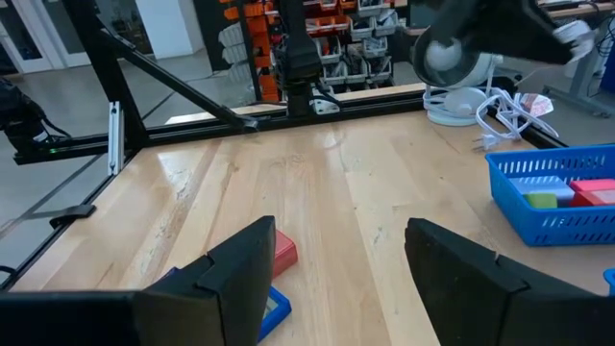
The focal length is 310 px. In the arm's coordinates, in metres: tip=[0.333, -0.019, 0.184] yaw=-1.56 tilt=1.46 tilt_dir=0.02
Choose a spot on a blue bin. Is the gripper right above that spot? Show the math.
Blue bin: pixel (562, 226)
Where the gripper would land: below the image
Gap right in the image ≈ 0.215 m
Gap up in the image ≈ 0.150 m
Image right, in the arm's axes = (cos(yaw), sin(yaw)) = (cos(-1.56), sin(-1.56)) = (0.011, -1.000)
Image up, in the arm's axes = (-sin(yaw), cos(yaw)) = (1.000, 0.011)
Move = gap right · image right + gap up · image up = 0.215 · (0.011, -1.000) + 0.150 · (1.000, 0.011) = (0.152, -0.213) m
New position = tip + move = (0.333, -0.019) + (0.152, -0.213) = (0.485, -0.232) m
Length of the move = √(0.152² + (-0.213)²) = 0.262 m
Lined up (within 0.02 m)? 0.262 ≥ 0.02, so no
